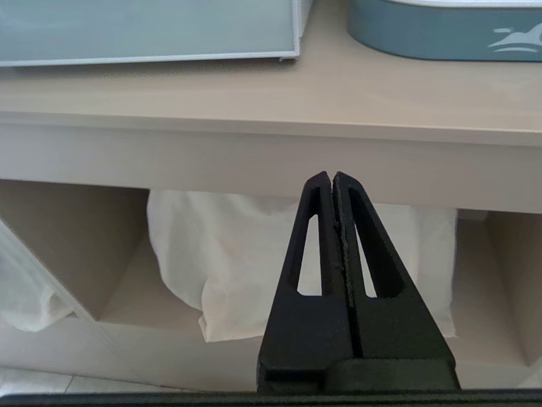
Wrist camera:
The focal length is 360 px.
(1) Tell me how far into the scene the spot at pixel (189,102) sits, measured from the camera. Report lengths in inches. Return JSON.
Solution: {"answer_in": 13.8}
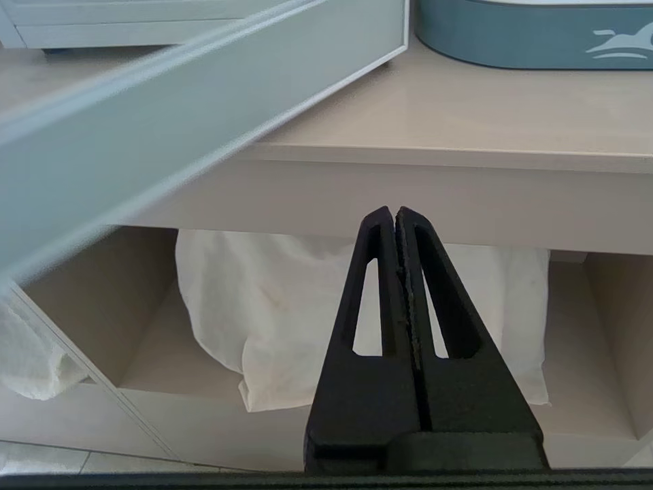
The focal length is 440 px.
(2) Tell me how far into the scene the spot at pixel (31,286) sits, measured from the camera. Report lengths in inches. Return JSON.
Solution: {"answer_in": 22.3}
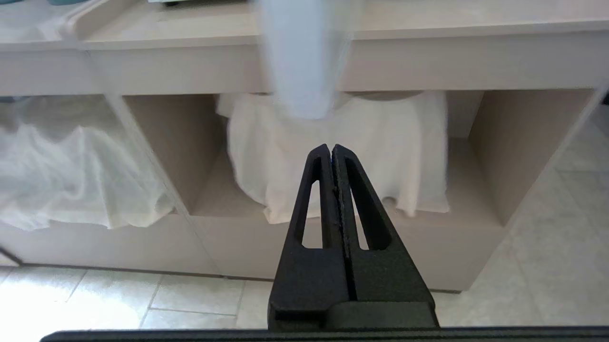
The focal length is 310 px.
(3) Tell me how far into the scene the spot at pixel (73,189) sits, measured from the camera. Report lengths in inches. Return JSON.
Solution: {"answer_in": 35.6}
